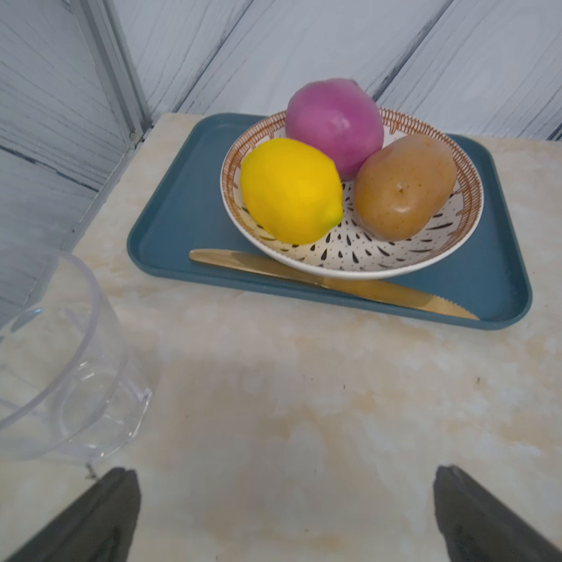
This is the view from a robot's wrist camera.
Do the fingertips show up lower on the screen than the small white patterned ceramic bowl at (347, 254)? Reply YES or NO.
YES

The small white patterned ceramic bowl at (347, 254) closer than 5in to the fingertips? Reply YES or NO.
NO

